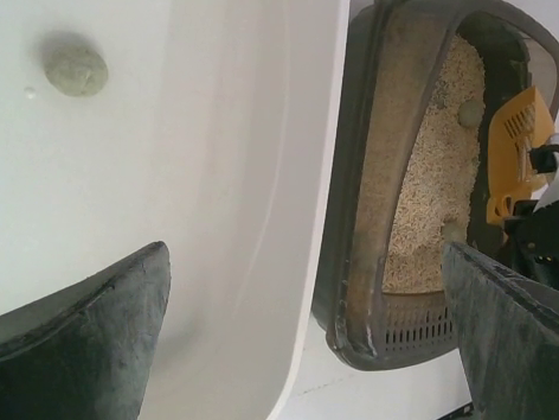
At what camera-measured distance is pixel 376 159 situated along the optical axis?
1.175ft

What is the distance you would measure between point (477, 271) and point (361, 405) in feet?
1.49

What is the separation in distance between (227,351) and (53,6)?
26.3 centimetres

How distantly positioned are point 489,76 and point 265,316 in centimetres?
38.7

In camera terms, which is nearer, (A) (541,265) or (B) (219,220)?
(A) (541,265)

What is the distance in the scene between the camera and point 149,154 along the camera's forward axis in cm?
32.7

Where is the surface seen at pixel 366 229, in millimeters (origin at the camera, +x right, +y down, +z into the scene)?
(69, 15, 364)

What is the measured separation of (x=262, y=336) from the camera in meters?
0.34

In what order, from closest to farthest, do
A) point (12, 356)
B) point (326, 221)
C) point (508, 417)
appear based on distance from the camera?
point (12, 356) → point (508, 417) → point (326, 221)

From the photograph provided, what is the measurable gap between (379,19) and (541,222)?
7.66 inches

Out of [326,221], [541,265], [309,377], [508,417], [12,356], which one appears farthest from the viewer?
[309,377]

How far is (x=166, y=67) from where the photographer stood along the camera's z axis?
322mm

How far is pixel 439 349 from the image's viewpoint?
1.507 ft

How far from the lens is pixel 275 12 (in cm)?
33.7

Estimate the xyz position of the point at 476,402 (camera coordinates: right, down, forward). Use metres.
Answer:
(0.052, 0.050, 0.118)

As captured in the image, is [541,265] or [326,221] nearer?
[541,265]

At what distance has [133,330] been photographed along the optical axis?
0.12 meters

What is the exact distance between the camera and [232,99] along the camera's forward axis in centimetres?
35.3

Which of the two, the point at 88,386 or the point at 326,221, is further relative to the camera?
the point at 326,221

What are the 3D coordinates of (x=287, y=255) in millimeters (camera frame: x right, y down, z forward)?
(6, 32, 329)

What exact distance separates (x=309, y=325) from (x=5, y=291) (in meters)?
0.26

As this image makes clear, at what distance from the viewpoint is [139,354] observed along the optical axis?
0.13 metres

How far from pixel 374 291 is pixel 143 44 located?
0.25 m
